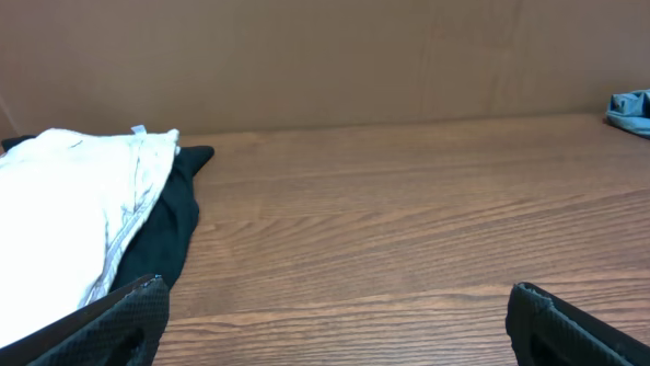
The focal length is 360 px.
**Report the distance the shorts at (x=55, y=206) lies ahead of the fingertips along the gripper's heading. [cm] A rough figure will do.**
21cm along the approach axis.

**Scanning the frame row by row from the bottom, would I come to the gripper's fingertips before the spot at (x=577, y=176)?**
Yes.

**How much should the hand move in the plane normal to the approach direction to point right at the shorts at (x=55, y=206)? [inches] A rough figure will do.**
You'd move 10in to the left and 4in down.

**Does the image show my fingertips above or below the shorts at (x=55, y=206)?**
The fingertips appear below the shorts at (x=55, y=206) in the image.

